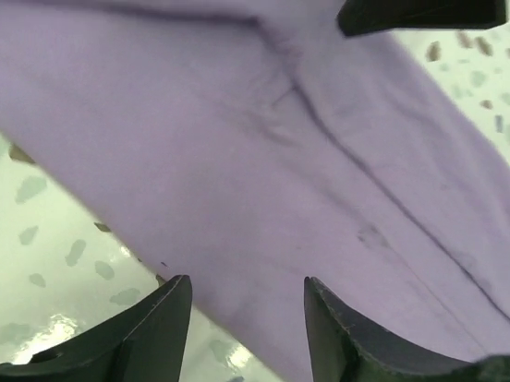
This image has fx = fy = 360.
The lilac cloth at (261, 151) lies ahead of the gripper tips, along the gripper axis, by 10 centimetres.
